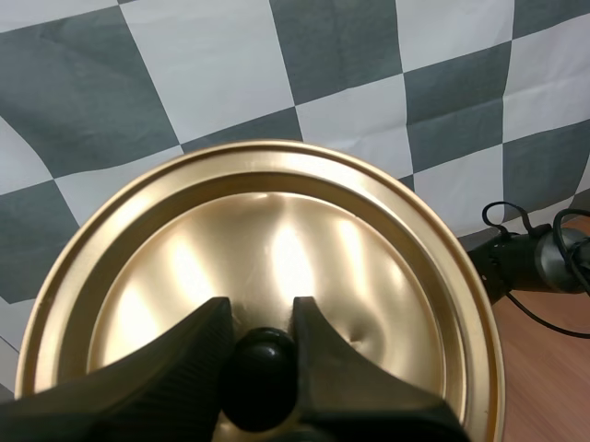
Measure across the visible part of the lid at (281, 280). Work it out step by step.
Real size ≈ 16.1 cm
Edge pixels: (58, 259), (488, 301)
Size in the image = √((488 - 58)² + (301 - 259)²) = 432 px
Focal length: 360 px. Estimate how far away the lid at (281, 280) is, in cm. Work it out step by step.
Depth = focal length · real size / size in the image = 360 · 16.1 / 432 = 13.4 cm
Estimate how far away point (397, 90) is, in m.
0.498
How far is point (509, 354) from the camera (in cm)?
53.8
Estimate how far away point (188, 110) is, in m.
0.438
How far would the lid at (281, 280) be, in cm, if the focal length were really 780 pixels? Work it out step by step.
Depth = focal length · real size / size in the image = 780 · 16.1 / 432 = 29.1 cm
